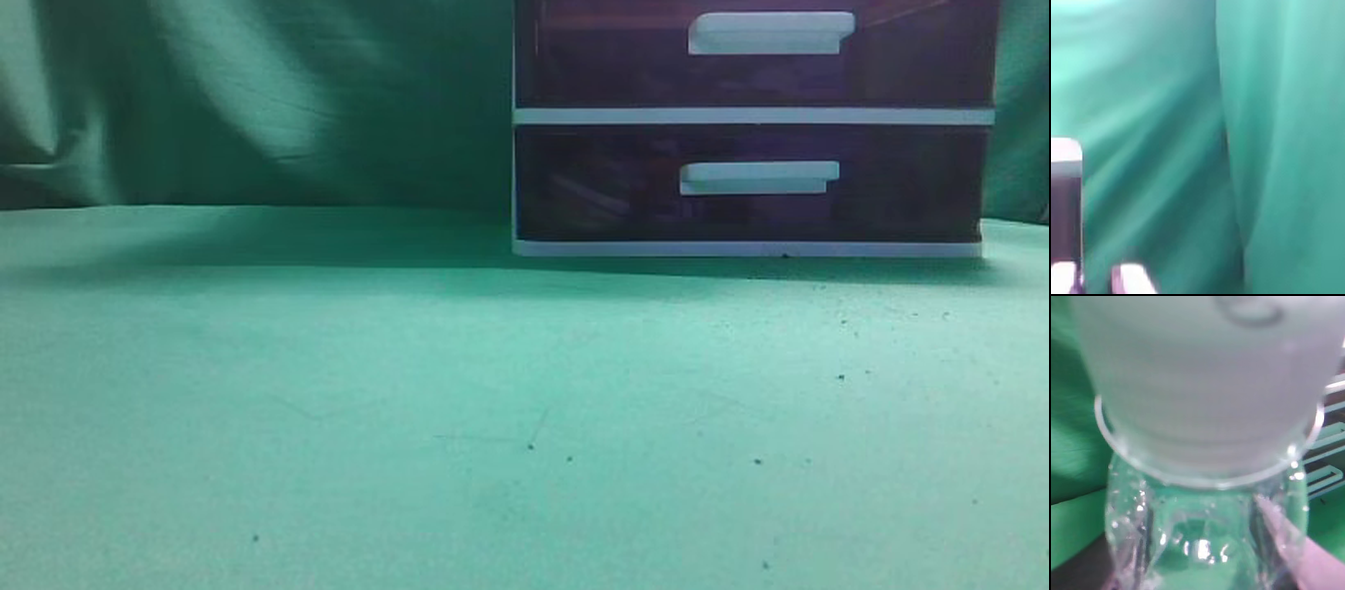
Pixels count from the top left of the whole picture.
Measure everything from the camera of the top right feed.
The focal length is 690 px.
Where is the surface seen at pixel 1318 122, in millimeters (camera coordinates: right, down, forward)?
(88, -18, 534)

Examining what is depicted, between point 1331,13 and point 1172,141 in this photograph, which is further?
point 1172,141

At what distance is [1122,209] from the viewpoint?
2.288 feet

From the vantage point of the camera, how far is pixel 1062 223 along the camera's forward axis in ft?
1.616

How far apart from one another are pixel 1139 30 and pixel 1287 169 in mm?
220

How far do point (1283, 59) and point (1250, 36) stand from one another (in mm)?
69

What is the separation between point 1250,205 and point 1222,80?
0.414 feet

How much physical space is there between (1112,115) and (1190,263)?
0.166m

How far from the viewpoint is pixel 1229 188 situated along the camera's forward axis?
28.23 inches

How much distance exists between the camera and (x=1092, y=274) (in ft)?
2.257

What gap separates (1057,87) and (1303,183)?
26.8 centimetres

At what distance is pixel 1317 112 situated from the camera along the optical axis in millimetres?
534

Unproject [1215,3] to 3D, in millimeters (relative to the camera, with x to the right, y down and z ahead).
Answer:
(17, -145, 709)

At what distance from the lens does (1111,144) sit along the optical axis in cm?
69.2

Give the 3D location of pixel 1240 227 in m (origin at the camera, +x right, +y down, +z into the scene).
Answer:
(0.041, 0.079, 0.706)

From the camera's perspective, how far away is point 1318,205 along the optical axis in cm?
55.0

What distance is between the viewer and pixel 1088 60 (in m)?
0.693

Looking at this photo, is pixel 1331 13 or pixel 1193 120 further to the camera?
pixel 1193 120

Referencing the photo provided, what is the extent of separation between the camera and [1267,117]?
62.2 cm

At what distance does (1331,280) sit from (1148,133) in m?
0.236

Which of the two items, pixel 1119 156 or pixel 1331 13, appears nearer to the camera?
pixel 1331 13
